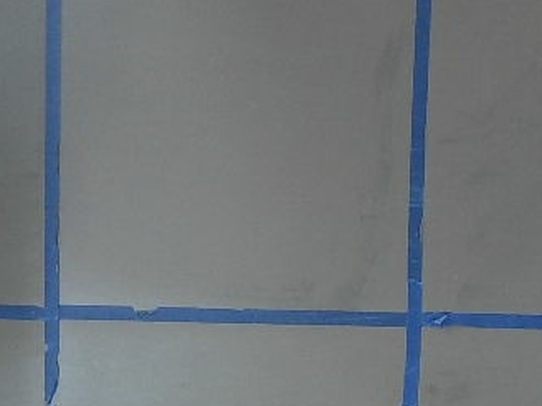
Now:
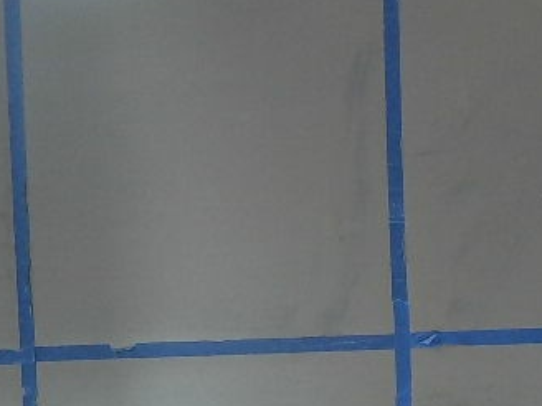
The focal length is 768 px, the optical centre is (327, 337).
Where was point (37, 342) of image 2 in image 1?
[61, 300]
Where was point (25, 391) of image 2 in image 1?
[47, 348]
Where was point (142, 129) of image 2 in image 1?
[176, 99]
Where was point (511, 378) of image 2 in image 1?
[515, 361]
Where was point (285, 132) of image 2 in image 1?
[314, 112]
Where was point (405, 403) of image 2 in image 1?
[413, 379]
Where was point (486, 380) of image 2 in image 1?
[491, 361]
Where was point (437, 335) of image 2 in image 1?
[447, 316]
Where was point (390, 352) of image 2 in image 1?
[403, 329]
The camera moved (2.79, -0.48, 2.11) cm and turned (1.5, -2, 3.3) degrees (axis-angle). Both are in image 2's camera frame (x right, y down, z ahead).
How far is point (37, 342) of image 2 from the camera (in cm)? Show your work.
In image 1: (61, 300)
Lens distortion: small
Corrected for the turn = (61, 300) rotated by (-1.5, 2, -3.3) degrees = (90, 335)
Disparity in x = 90 - 37 = 53 px
Pixels from centre = 90 - 327 = -237 px
Depth = (focal length * move right - pixels from centre * move ahead) / disparity = (768 * 2.79 - (-237) * 2.11) / 53 = (2142.72 - (-500.07)) / 53 = 2642.79 / 53 = 49.9 cm
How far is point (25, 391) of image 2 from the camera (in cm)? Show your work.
In image 1: (47, 348)
Lens distortion: small
Corrected for the turn = (47, 348) rotated by (-1.5, 2, -3.3) degrees = (78, 383)
Disparity in x = 78 - 25 = 53 px
Pixels from centre = 78 - 327 = -249 px
Depth = (focal length * move right - pixels from centre * move ahead) / disparity = (768 * 2.79 - (-249) * 2.11) / 53 = (2142.72 - (-525.39)) / 53 = 2668.11 / 53 = 50.3 cm
